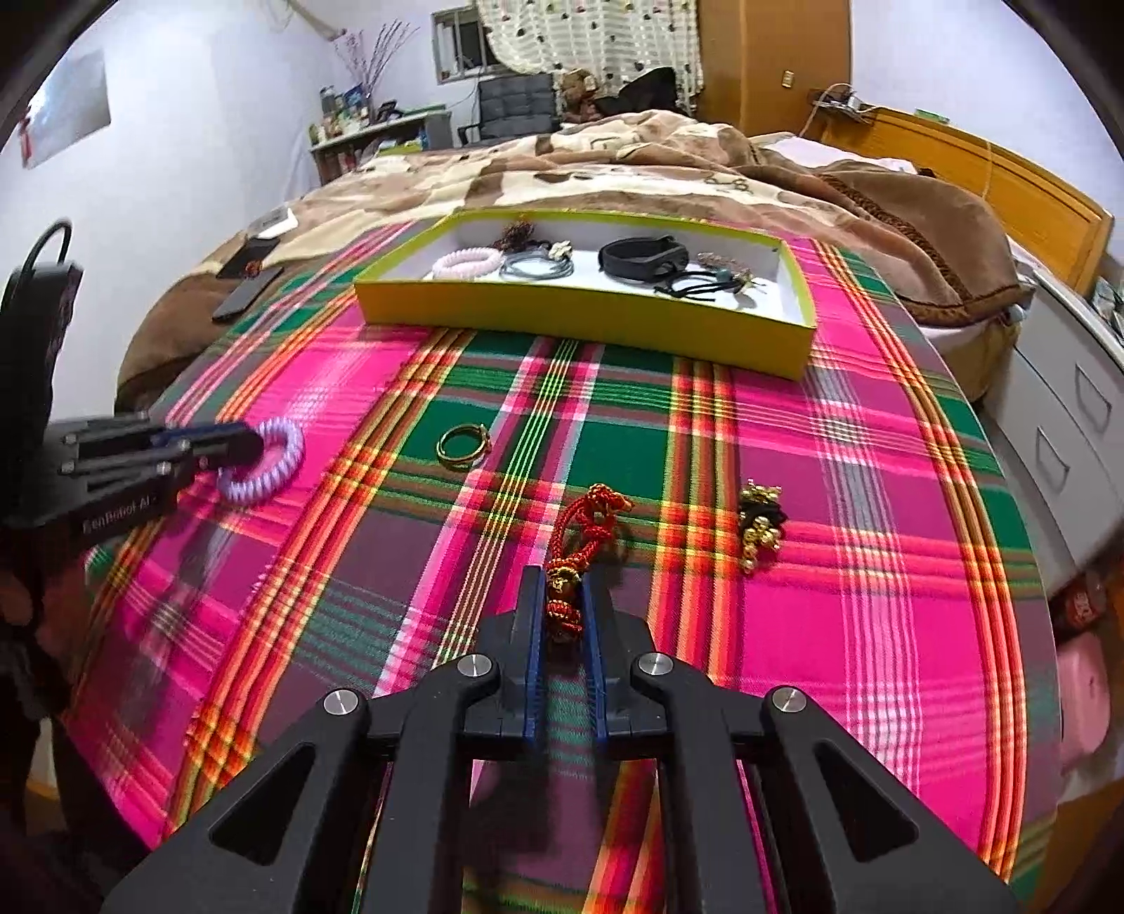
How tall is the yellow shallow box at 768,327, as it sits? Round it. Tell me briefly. In this pose, the height of the yellow shallow box at 768,327 is 3 cm.
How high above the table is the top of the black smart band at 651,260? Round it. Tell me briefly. The top of the black smart band at 651,260 is 2 cm above the table.
